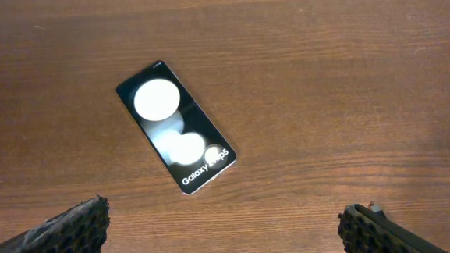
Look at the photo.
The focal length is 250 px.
**Question:** What is the fingertip distance to the phone at <196, 154> (cm)? Roughly is fine. Tell me briefly.
**Answer:** Roughly 19 centimeters.

